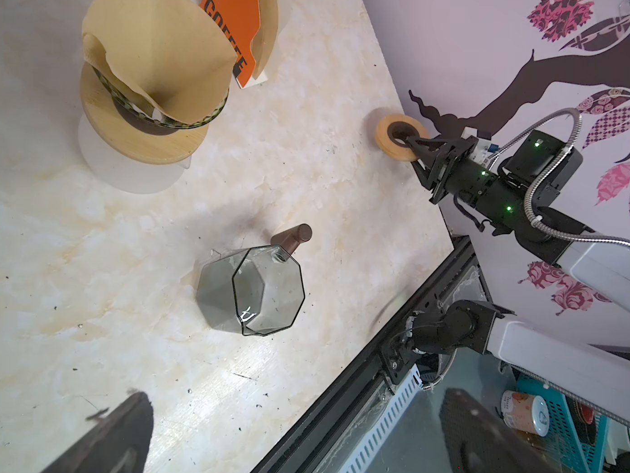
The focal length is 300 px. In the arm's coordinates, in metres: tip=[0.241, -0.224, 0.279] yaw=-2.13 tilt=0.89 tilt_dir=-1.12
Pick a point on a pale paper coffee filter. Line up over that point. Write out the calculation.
Pale paper coffee filter: pixel (157, 42)
Where the gripper would land: (148, 350)
Gap right in the image ≈ -0.039 m (measured in the arm's xy plane; from this camera angle, the point appears right of the landing spot)
Gap up in the image ≈ 0.224 m
Image right, in the arm's axes = (cos(yaw), sin(yaw)) = (cos(-2.13), sin(-2.13)) = (-0.531, -0.848)
Image up, in the arm's axes = (-sin(yaw), cos(yaw)) = (0.848, -0.531)
Move = gap right · image right + gap up · image up = -0.039 · (-0.531, -0.848) + 0.224 · (0.848, -0.531) = (0.211, -0.086) m
Target = tip + move = (0.241, -0.224) + (0.211, -0.086) = (0.452, -0.310) m
Distance to move = √(0.211² + (-0.086)²) = 0.228 m
Lined up already (within 0.02 m)? 0.228 ≥ 0.02, so no
